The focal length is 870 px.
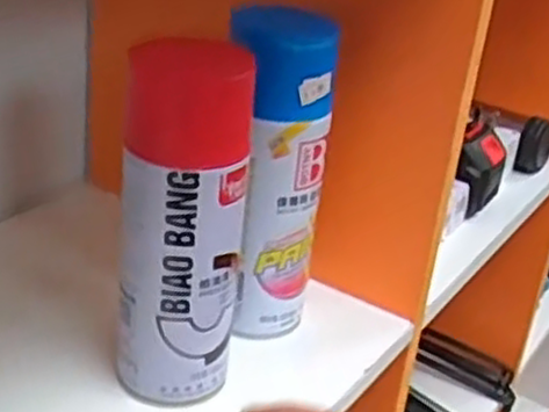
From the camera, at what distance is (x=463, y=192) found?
72.0cm

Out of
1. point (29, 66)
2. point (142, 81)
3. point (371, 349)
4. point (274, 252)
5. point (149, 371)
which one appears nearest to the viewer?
point (142, 81)

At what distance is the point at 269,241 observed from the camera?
527 millimetres

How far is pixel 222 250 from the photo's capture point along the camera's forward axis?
0.462 metres

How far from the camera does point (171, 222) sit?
437 millimetres

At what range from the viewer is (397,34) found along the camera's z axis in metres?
0.538

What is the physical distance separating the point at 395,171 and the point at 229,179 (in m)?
0.166

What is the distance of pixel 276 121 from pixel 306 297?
0.155 metres

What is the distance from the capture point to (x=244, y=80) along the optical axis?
43.0 cm

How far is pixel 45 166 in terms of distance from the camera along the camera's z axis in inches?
26.91

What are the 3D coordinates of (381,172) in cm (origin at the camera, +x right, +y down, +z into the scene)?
(7.1, -2.2, 57.7)

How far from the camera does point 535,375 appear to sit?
58.47 inches

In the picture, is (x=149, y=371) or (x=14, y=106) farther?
(x=14, y=106)

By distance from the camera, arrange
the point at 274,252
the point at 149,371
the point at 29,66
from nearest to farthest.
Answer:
the point at 149,371
the point at 274,252
the point at 29,66

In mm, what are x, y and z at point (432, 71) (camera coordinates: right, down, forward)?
(96, -82, 529)

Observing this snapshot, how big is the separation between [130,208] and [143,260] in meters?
0.028

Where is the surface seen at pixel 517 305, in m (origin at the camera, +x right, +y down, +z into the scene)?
(0.282, 0.116, 1.012)

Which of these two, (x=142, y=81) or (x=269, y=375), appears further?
(x=269, y=375)

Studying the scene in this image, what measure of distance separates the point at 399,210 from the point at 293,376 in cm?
13.2

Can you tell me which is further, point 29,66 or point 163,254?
point 29,66

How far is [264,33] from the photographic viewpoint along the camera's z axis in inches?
18.65

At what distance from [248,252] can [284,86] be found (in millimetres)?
106

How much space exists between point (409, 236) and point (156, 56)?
235 mm
